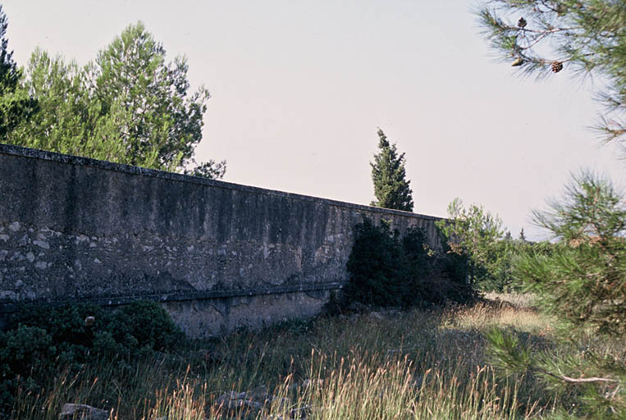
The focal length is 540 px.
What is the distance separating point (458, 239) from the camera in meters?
15.6

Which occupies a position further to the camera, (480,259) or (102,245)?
(480,259)

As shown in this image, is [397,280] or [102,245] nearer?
[102,245]

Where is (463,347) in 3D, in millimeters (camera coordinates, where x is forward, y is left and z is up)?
(7766, -2142, -1960)

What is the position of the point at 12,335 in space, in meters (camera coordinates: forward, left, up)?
(5.28, 2.91, -1.21)

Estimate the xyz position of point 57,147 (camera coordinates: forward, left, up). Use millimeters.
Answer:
(23078, 10817, 2661)

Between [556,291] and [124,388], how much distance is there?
4.06 metres

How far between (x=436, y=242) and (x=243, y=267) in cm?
740

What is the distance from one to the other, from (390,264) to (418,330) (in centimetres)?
329

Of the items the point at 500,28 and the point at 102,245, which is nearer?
the point at 500,28

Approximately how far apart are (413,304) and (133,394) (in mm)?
8853

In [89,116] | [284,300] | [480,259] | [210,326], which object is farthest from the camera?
[89,116]

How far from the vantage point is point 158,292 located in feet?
25.6

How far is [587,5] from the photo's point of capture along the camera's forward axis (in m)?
3.65

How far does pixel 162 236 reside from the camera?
312 inches

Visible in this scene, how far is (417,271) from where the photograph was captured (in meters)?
13.3

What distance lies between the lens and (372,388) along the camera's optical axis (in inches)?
202

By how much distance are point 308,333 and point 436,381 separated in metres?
3.43

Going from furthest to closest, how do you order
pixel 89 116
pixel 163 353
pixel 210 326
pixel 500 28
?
pixel 89 116
pixel 210 326
pixel 163 353
pixel 500 28

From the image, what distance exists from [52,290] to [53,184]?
1.28m

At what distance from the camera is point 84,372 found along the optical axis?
5406 mm

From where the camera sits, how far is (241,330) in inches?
358

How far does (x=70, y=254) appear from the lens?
6.75 meters
